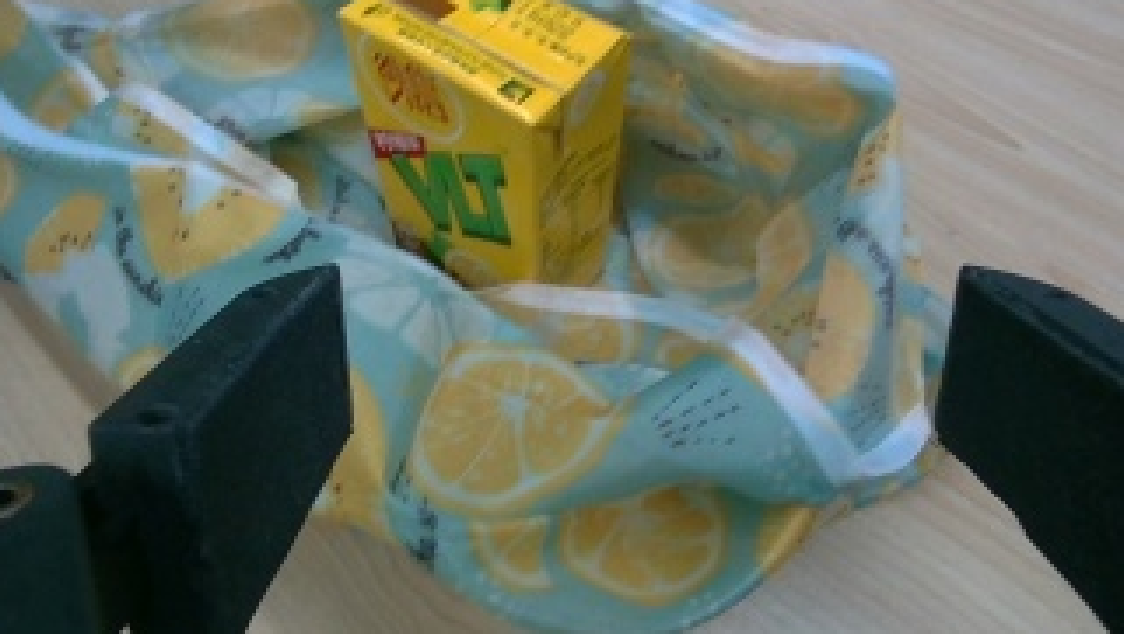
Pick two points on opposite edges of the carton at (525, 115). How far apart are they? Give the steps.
Real size ≈ 7.3 cm
Edge pixels: (362, 115), (621, 115)
Size in pixels = 621 - 362 = 259 px
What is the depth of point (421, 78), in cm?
18.4
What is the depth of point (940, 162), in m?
0.313
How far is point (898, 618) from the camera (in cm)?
21.1
